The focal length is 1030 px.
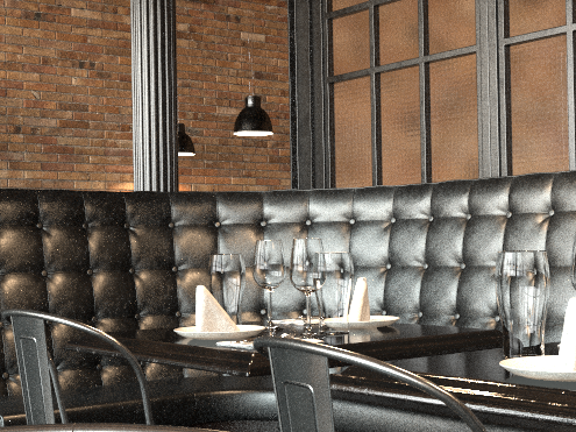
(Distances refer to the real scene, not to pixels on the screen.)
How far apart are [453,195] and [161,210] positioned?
1137 mm

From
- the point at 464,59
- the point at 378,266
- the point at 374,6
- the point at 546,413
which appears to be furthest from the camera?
the point at 374,6

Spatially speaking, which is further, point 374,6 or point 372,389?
point 374,6

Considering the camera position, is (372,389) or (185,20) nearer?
(372,389)

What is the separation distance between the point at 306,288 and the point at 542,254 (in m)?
0.71

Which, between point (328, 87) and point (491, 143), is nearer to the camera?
point (491, 143)

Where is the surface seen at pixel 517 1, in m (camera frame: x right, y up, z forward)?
(0.89, 0.83, 3.99)

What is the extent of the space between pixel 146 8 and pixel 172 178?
2.46ft

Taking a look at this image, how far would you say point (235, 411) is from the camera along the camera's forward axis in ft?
11.4

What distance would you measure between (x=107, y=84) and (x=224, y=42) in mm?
1303

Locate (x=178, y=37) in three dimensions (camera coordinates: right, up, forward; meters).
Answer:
(-0.98, 1.60, 9.32)

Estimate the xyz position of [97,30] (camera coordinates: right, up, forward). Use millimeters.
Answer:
(-1619, 1570, 8834)

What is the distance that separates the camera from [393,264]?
3798mm

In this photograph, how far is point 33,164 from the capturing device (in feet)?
27.7

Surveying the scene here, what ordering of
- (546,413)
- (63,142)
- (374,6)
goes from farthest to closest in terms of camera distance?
(63,142) → (374,6) → (546,413)

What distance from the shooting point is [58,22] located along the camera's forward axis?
28.3 ft

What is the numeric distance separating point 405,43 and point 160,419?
2.03 metres

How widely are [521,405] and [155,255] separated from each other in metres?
2.54

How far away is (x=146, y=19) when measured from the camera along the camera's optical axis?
4.55 metres

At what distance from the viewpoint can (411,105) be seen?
14.6ft

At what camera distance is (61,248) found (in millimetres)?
3732

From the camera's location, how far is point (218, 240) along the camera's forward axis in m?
4.03

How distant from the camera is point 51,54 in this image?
338 inches
